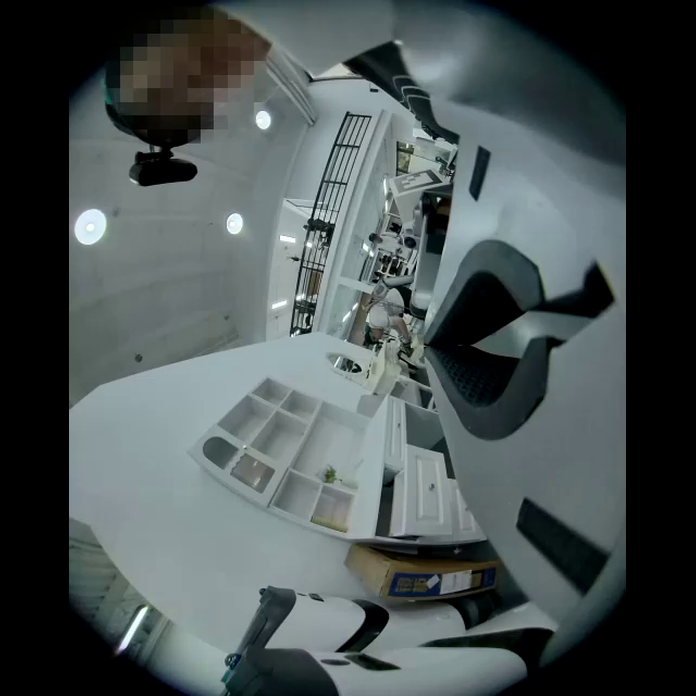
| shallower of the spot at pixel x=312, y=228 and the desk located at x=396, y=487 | the desk located at x=396, y=487 |
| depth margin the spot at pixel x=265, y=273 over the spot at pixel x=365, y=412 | 321 cm |
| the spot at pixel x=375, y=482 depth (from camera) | 76 cm |
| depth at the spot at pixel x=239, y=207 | 349 cm |
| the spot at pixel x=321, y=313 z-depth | 521 cm |
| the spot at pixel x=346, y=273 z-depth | 505 cm |
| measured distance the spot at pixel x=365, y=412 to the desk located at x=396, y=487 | 112 cm |
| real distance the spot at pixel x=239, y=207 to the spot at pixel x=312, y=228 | 238 cm |
